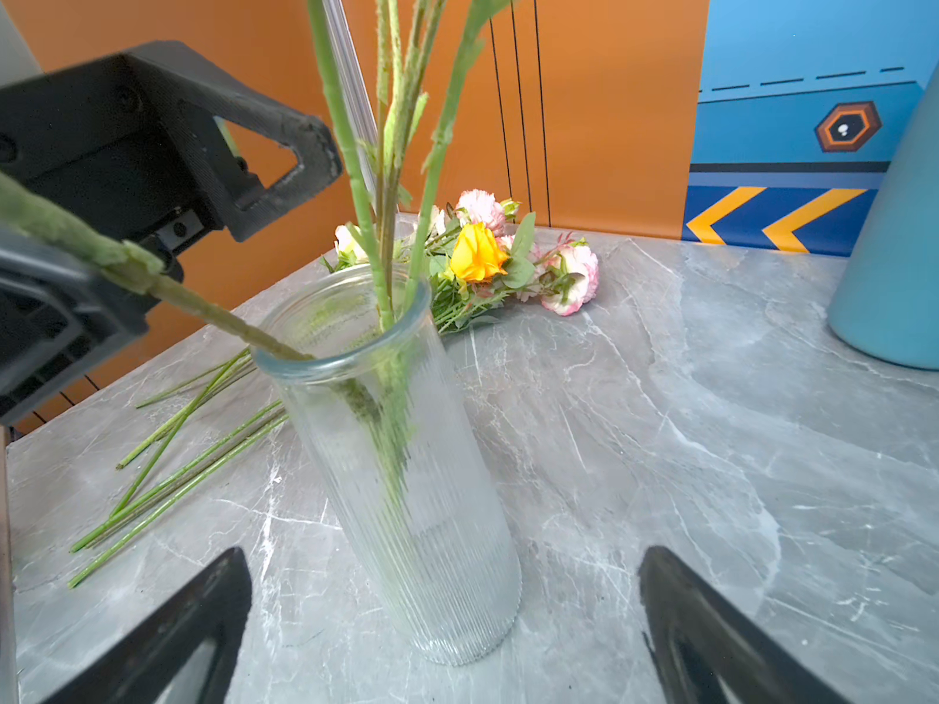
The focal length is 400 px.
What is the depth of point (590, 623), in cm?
22.3
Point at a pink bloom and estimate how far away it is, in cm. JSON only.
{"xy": [479, 203], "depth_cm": 49.3}
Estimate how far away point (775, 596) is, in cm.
21.4
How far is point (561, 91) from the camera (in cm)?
55.0
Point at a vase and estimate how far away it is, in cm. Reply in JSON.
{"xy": [373, 399], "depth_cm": 13.4}
